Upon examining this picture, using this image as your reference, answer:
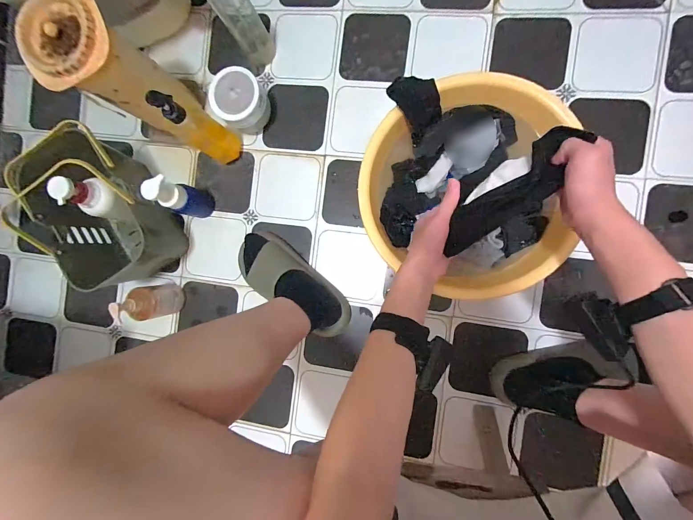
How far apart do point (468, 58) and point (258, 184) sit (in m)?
0.492

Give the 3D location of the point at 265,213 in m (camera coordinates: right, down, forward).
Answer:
(-0.179, -0.103, 0.680)

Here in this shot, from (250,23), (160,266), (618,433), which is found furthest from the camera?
(160,266)

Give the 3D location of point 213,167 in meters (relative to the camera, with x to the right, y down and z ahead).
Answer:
(-0.291, -0.203, 0.678)

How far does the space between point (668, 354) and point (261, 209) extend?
2.139ft

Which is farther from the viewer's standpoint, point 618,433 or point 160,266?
point 160,266

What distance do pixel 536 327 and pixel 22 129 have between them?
120.7 centimetres

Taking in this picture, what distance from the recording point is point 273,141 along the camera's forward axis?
0.679 meters

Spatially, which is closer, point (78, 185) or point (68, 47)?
point (68, 47)

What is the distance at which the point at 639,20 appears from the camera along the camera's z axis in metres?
0.564

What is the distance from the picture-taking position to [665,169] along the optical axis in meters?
0.554

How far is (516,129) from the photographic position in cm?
53.0

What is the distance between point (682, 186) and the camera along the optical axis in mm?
545

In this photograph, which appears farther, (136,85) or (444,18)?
(444,18)

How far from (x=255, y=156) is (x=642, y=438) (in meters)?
0.764

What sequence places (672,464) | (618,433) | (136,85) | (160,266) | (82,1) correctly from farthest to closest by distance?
(160,266), (136,85), (82,1), (618,433), (672,464)

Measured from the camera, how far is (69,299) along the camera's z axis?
73.2 cm

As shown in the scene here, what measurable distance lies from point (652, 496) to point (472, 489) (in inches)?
7.97

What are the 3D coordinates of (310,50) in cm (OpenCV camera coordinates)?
(-7.6, -44.4, 65.6)

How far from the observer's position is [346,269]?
672 millimetres

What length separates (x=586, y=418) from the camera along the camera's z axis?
0.427 metres

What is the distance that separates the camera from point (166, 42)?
0.682m

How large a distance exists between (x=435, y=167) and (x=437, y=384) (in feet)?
1.365
